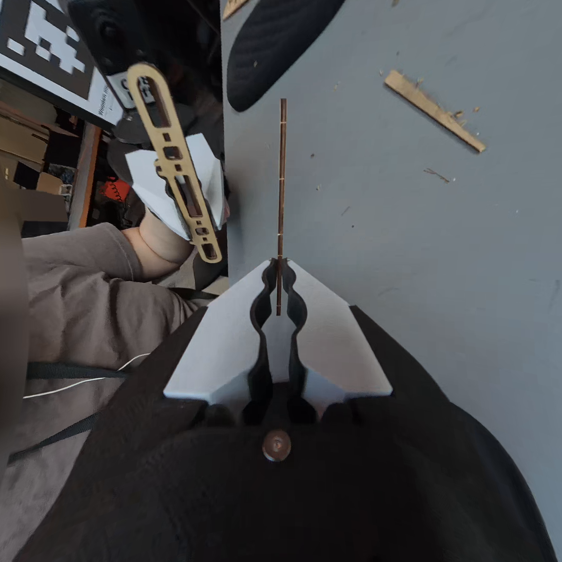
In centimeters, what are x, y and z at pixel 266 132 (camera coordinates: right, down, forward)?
(-1.6, -16.9, 26.9)

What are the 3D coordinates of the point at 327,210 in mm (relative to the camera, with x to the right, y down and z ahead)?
(38, -57, 192)

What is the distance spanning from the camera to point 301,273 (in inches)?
4.59

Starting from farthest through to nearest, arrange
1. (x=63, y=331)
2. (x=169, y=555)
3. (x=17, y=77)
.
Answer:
(x=17, y=77) > (x=63, y=331) > (x=169, y=555)

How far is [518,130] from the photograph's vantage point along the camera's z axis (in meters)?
0.119

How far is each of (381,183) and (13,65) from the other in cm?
79.2

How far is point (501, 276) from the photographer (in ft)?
0.375

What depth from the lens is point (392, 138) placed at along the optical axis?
164 millimetres

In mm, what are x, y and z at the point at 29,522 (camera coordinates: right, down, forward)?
(-205, 197, 192)

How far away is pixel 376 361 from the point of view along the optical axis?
73 mm

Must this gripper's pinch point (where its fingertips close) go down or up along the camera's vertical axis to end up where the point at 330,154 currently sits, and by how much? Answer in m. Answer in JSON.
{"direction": "up", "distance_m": 0.095}

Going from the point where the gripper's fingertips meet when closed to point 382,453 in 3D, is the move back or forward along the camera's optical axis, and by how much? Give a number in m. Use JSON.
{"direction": "back", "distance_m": 0.104}

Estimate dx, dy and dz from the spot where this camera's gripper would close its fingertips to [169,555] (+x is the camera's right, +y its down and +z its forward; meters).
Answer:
(-0.016, 0.057, -0.116)

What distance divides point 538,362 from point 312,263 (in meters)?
0.135

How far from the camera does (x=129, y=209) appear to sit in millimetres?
3417

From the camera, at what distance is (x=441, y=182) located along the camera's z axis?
0.139 m

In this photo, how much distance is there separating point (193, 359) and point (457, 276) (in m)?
0.136

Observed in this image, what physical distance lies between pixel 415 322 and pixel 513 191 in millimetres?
80

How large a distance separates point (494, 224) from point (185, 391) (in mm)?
156

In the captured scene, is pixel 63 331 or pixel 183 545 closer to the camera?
pixel 183 545

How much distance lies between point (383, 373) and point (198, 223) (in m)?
0.148

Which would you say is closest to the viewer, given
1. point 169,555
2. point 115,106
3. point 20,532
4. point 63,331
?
point 169,555

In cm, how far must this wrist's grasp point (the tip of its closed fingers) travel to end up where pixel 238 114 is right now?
27.7

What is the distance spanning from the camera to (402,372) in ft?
0.228

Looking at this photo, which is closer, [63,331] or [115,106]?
[63,331]

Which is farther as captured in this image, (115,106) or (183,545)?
(115,106)

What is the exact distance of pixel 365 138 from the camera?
179 mm
